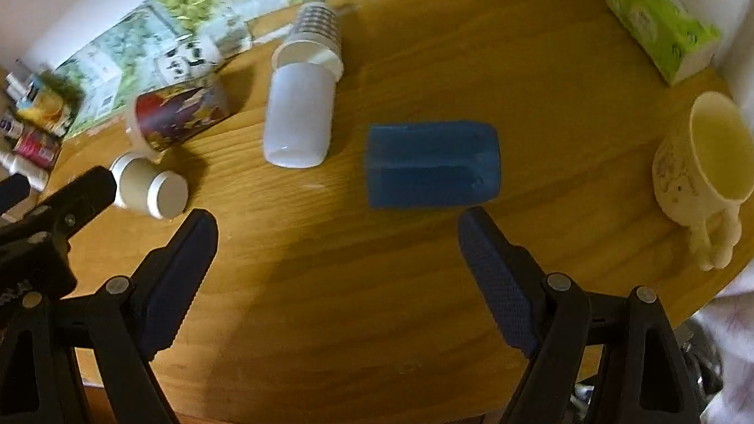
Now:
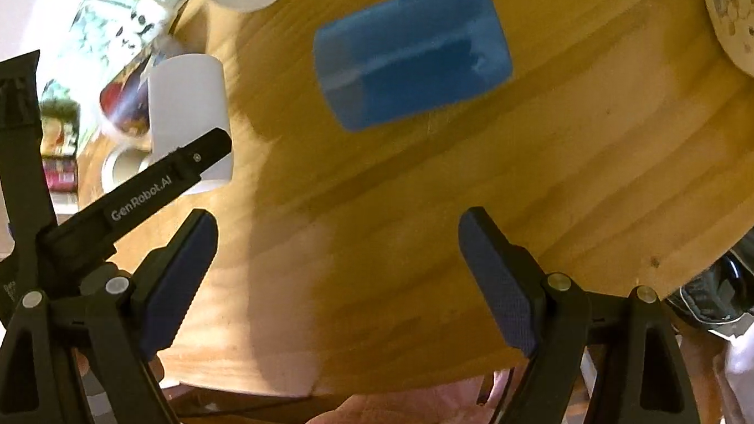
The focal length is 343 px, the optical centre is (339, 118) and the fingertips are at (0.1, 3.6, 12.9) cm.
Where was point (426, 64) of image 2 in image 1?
[442, 174]
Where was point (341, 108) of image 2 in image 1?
[373, 186]
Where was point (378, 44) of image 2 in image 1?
[409, 151]
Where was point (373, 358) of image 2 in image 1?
[325, 398]
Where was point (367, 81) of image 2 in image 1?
[394, 175]
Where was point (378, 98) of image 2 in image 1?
[400, 188]
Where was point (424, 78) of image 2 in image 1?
[436, 183]
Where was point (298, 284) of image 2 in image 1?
[273, 321]
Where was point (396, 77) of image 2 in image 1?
[415, 178]
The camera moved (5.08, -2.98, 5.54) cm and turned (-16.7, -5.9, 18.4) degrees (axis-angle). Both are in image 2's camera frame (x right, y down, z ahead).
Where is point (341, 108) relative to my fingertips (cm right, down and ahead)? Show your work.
Match in image 1: (373, 186)
Lens distortion: small
Corrected for the turn = (373, 186) rotated by (16.7, 5.9, -18.4) degrees = (412, 67)
Disparity in x = 412 - 341 = 71 px
Pixels from centre = 412 - 339 = 73 px
Depth = (focal length · move right - pixels from centre · move ahead) / disparity = (343 · 5.08 - 73 · 5.54) / 71 = (1742.44 - 404.42) / 71 = 1338.02 / 71 = 18.8 cm
Right of the camera = (x - centre x) · depth / focal length = (341 - 339) · 18.8 / 343 = 0.1 cm
Down from the camera = (y - centre y) · depth / focal length = (108 - 118) · 18.8 / 343 = -0.5 cm
Offset = (right, down, depth) - fingertips = (0.1, -0.5, 18.8) - (0.1, 3.6, 12.9) = (0.0, -4.1, 5.9) cm
Between the fingers? no
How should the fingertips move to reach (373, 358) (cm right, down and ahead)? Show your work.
Match in image 1: (325, 398)
Lens distortion: too large to triangulate
Depth ≈ 20.9 cm
Right of the camera ≈ 2.5 cm
Down from the camera ≈ 17.9 cm
Offset = (right, down, depth) - fingertips = (2.5, 17.9, 20.9) - (0.1, 3.6, 12.9) = (2.4, 14.3, 8.0) cm
Between the fingers? no
